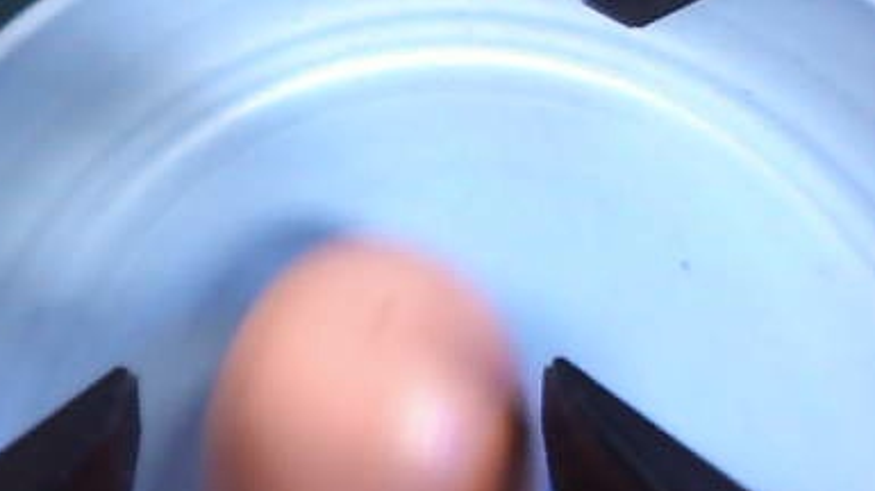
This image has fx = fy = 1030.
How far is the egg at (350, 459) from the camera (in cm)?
12.2
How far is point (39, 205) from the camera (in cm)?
15.1
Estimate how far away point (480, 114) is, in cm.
16.9
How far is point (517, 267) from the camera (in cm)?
16.7
